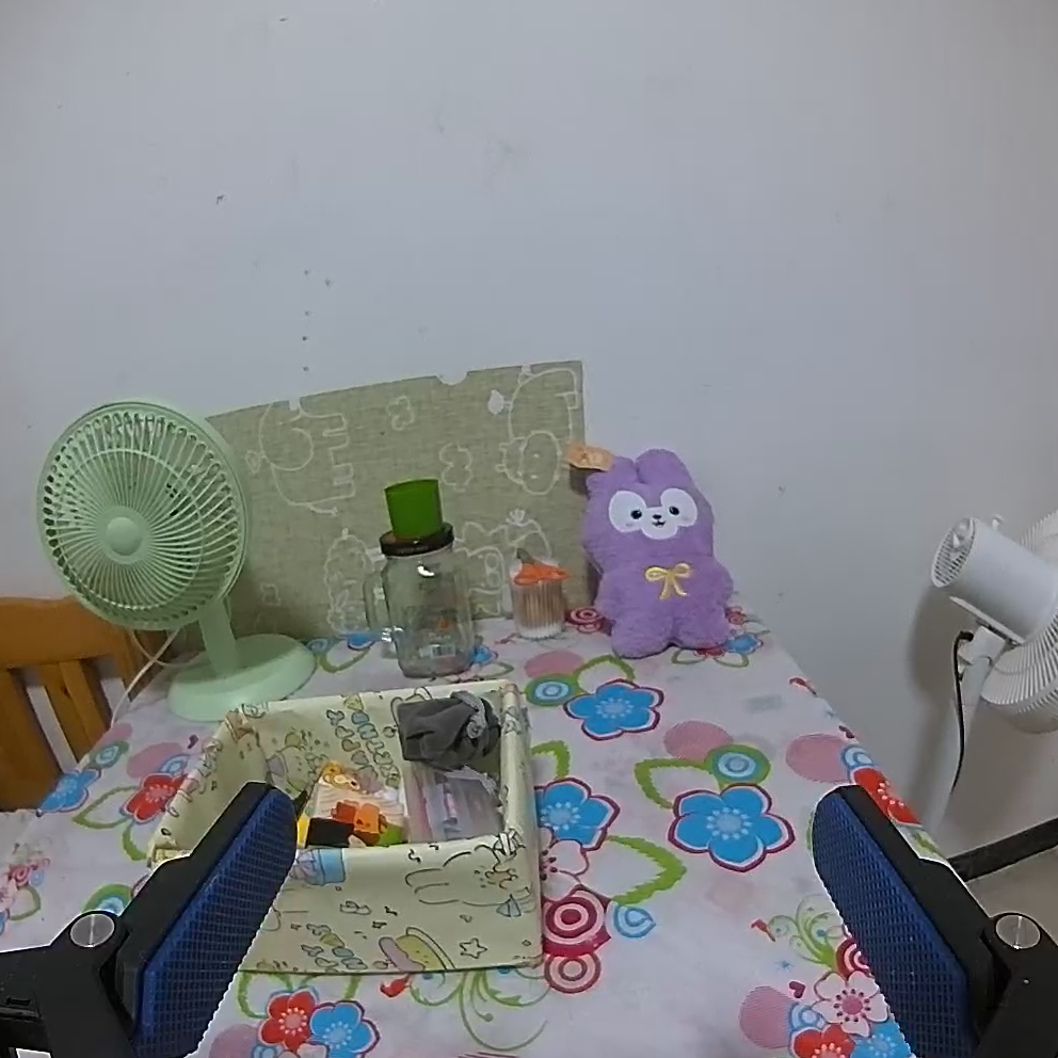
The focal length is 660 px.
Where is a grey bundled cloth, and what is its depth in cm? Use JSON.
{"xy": [449, 727], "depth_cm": 36.2}
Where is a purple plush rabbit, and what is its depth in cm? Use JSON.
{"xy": [662, 565], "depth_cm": 63.0}
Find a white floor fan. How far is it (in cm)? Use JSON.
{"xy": [1039, 619], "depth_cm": 61.2}
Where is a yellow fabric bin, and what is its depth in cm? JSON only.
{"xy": [410, 896], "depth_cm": 28.4}
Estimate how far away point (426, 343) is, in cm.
65.9
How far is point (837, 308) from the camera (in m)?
0.67
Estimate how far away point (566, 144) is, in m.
0.58
